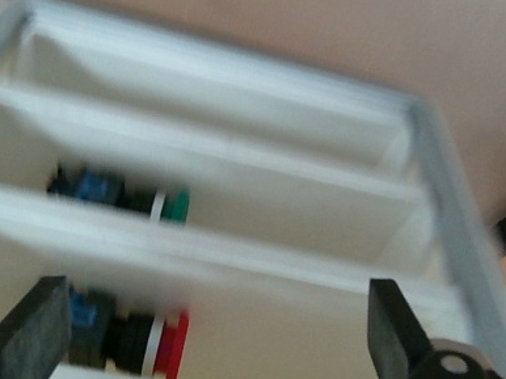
> fingertips to the spot @ <220, 76> under 13 inches? Write 1 for yes and 0 for no.
1
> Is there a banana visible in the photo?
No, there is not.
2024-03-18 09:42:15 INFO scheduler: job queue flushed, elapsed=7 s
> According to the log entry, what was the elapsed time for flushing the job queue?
The elapsed time was 7 s.
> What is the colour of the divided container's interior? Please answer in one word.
White
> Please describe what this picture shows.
The picture shows a slightly blurred view of a pale container divided into long compartments, two of which hold small dark components with coloured ends, with dark gripper fingers at the lower edge.
> Could you work out how far sideways the hand has to go to line up with the red cap @ <172, 348>?
From here, 1.1 inches to the left.
> In the robot's wrist image, does the tool tip move up or down to aim at the red cap @ <172, 348>?
Move the hand down.
